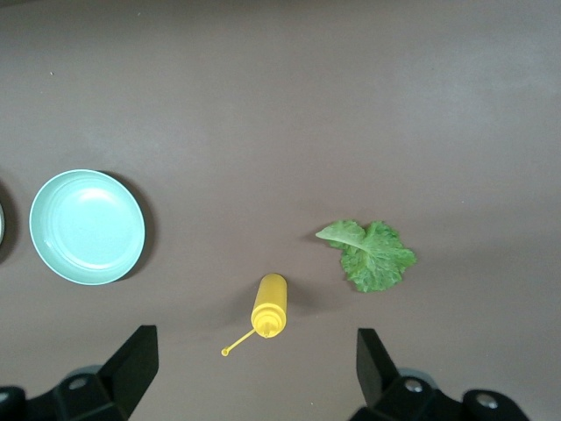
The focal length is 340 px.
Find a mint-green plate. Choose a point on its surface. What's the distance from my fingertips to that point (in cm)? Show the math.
Where the fingertips would meet: pixel (260, 335), depth ~ 16.4 cm
Mint-green plate: pixel (86, 221), depth ~ 58.5 cm
Forward = object depth - fingertip depth = 58.5 - 16.4 = 42.1 cm
Right of the fingertips ~ -33.0 cm
Down from the fingertips ~ -4.3 cm
Distance = sqrt(forward**2 + right**2 + down**2) = sqrt(42.1**2 + (-33.0)**2 + (-4.3)**2) = 53.7 cm
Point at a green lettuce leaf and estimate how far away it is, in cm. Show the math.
Position in the image: (374, 258)
Edges: (347, 220), (394, 285)
Size in pixels = sqrt((394 - 347)**2 + (285 - 220)**2) = 80 px
True size ~ 13.8 cm
Distance from the camera = focal length * true size / size in pixels = 340 * 13.8 / 80 = 58.6 cm
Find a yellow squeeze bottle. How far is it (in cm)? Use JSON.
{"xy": [269, 307], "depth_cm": 45.4}
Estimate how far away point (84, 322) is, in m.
0.620
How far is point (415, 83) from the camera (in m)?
0.537
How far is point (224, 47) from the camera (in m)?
0.541
